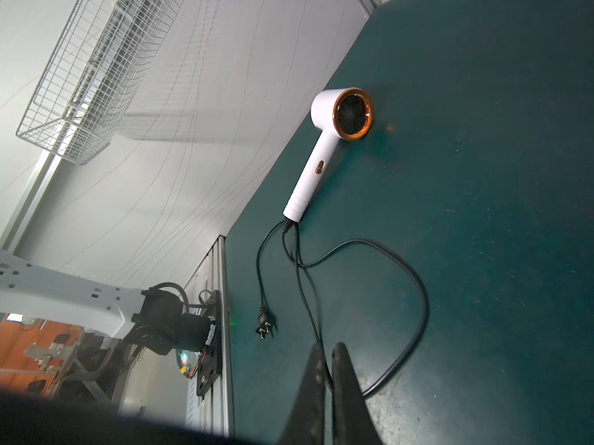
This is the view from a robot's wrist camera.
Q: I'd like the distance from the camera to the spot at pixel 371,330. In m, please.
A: Approx. 0.265 m.
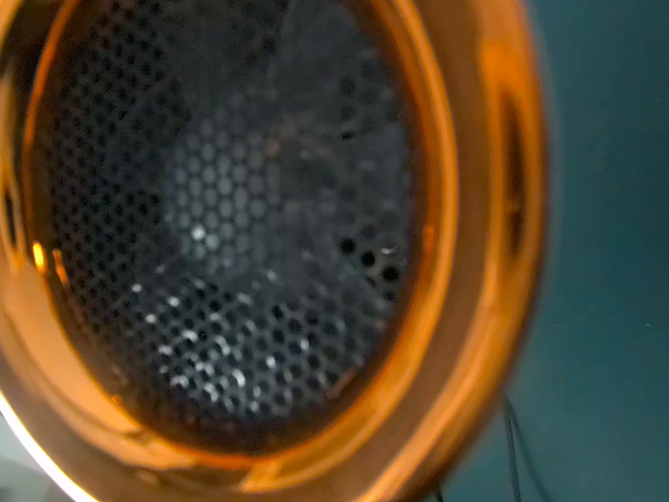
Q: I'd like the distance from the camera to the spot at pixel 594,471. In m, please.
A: Approx. 0.264 m.
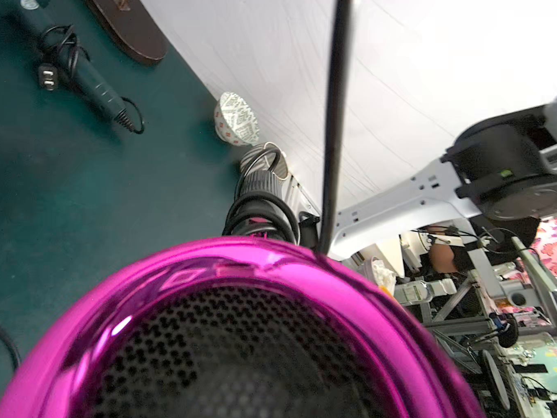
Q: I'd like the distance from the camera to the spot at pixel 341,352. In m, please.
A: Approx. 0.078 m.
